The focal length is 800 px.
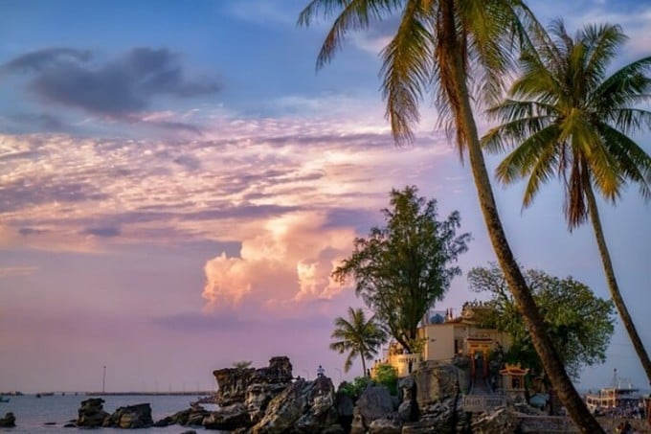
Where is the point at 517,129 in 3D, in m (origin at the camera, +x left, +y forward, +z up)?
(-6.12, 25.58, 2.78)

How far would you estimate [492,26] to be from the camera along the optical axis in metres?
16.5

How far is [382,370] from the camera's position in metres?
49.8

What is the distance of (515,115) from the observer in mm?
25828

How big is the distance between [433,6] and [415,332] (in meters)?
37.3

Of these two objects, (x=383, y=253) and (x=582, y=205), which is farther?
(x=383, y=253)

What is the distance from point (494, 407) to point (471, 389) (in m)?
3.04

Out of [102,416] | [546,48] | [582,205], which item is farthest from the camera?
[102,416]

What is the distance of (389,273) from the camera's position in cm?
5134

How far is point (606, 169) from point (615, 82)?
18.6 ft

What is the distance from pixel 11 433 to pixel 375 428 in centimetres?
3650

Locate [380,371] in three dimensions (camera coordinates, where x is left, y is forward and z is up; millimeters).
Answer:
(-3417, 49781, -9568)

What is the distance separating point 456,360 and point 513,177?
21.1 metres

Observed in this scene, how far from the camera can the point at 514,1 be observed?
56.0ft

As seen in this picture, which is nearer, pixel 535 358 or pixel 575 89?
pixel 575 89

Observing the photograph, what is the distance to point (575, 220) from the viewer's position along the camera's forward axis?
25.1 meters

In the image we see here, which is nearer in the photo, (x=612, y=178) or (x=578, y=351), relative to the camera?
(x=612, y=178)

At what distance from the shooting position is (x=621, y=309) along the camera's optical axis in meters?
24.3

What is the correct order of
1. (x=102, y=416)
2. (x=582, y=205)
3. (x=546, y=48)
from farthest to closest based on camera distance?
(x=102, y=416)
(x=582, y=205)
(x=546, y=48)

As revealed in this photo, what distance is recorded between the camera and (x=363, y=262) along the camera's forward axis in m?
52.5

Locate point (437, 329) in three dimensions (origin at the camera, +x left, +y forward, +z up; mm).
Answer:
(-6952, 49562, -6923)

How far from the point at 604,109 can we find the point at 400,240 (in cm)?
2726

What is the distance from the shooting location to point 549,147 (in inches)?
956
